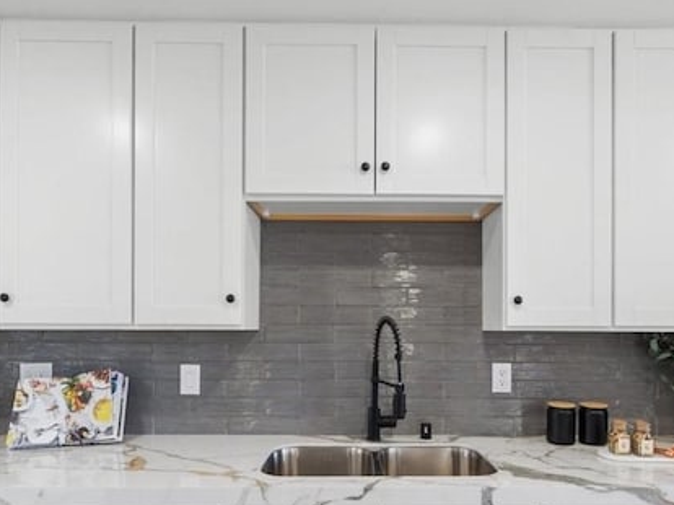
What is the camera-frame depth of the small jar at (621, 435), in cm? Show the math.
Edge pixels: (619, 418), (619, 455)
Actual size parallel to the image plane ≈ 12.1 cm
Apparent size = 455 − 418 = 37 px
Focal length ≈ 560 px
Distance = focal length × actual size / apparent size = 560 × 12.1 / 37 = 183.1 cm
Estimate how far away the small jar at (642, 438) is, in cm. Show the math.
Edge pixels: (643, 419), (643, 456)
Actual size parallel to the image plane ≈ 12.2 cm
Apparent size = 456 − 419 = 37 px
Distance = focal length × actual size / apparent size = 560 × 12.2 / 37 = 184.6 cm
